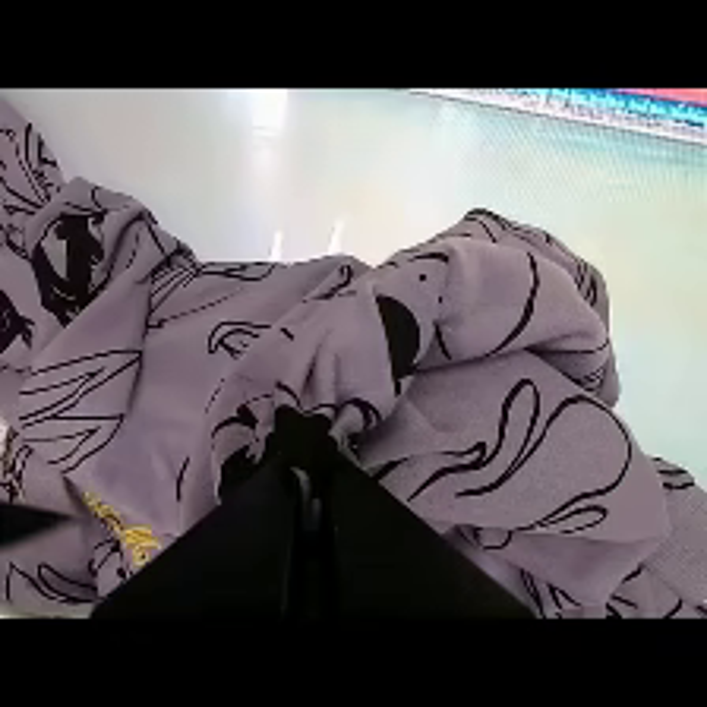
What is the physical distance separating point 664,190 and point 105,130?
30.7 centimetres

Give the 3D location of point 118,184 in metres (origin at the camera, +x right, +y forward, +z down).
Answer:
(-0.113, 0.435, -0.124)

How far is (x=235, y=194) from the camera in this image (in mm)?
409

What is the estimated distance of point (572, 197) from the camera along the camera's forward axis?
0.344 metres

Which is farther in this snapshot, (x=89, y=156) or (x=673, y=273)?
(x=89, y=156)

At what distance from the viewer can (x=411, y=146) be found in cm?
36.7

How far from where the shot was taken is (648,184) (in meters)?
0.331

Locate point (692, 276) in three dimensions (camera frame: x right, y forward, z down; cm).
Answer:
(17.6, 33.2, -5.3)

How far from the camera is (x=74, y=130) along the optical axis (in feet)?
1.446

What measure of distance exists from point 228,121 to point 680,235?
0.781 ft

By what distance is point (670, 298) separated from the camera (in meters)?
0.337

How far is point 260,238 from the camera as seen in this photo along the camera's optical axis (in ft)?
1.333

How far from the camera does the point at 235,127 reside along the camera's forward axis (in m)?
0.401

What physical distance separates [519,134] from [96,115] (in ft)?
0.809

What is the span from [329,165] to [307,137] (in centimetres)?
2.0

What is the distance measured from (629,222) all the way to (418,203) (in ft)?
0.329

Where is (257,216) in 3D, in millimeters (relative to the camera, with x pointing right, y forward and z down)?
(-28, 405, -98)

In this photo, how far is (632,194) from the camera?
334 mm

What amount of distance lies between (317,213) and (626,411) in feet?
0.616
